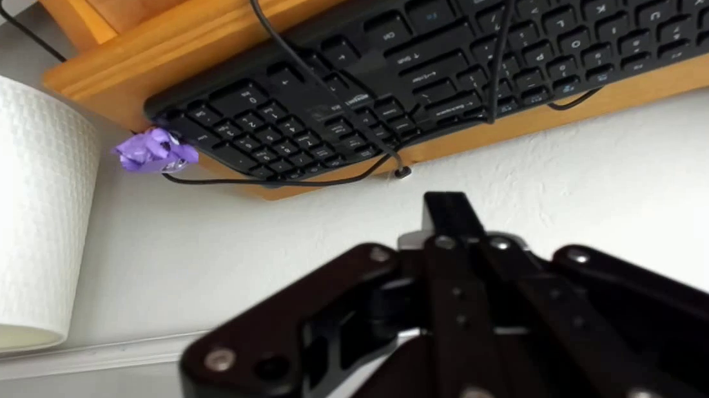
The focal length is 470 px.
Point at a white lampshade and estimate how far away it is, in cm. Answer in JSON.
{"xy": [11, 210], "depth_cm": 42.2}
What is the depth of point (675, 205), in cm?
36.7
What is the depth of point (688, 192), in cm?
36.6
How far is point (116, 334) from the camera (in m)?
0.557
